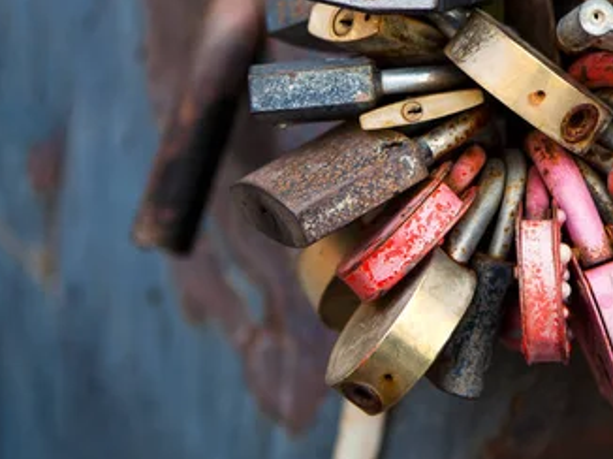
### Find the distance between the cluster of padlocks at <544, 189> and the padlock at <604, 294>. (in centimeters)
3.6 cm

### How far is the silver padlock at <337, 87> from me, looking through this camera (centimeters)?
50.5 cm

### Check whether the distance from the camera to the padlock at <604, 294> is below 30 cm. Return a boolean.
false

